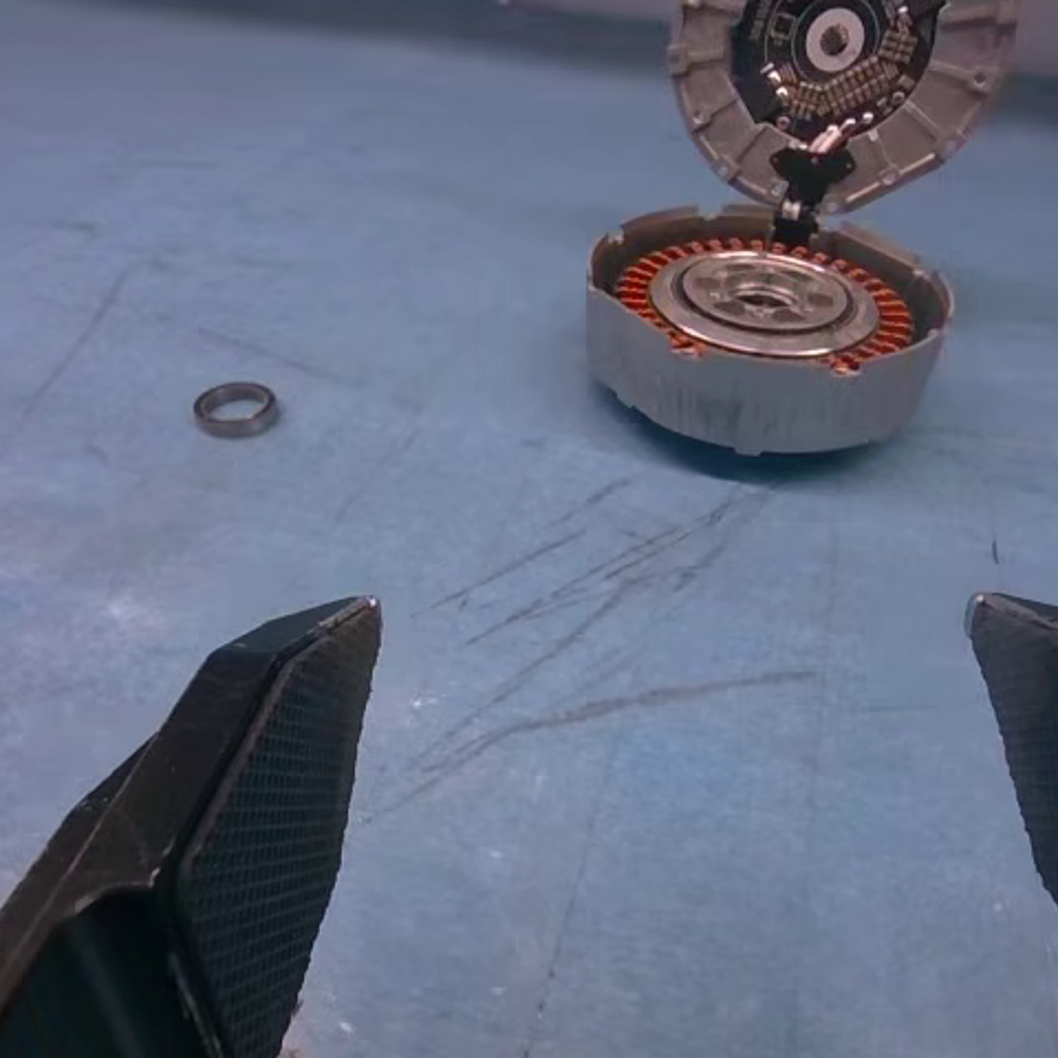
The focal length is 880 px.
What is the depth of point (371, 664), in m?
0.097
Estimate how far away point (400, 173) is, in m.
0.326
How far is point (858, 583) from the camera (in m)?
0.183
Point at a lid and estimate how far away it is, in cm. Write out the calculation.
Pixel: (818, 104)
Edges: (682, 106), (988, 106)
Size in the image = 988 - 682 = 306 px
True size ≈ 8.1 cm
Depth = focal length · true size / size in the image = 880 · 8.1 / 306 = 23.3 cm
